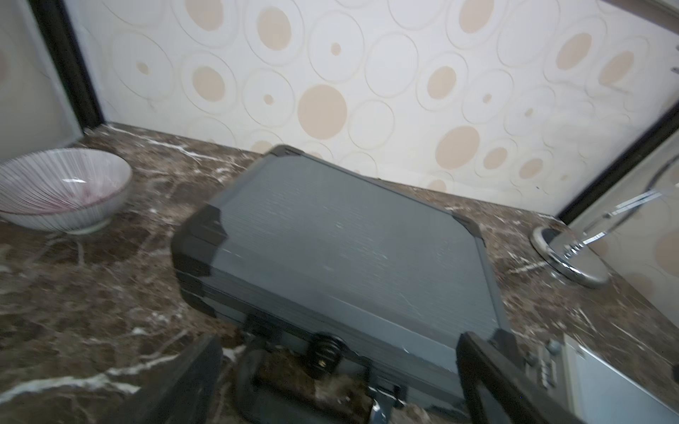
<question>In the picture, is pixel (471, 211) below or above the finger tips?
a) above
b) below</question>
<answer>a</answer>
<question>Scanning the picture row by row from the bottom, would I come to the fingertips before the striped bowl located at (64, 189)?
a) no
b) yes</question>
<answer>b</answer>
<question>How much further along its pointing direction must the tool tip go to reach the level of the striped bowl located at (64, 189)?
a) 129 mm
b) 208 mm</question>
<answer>b</answer>
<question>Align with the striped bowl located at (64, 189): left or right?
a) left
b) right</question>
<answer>a</answer>
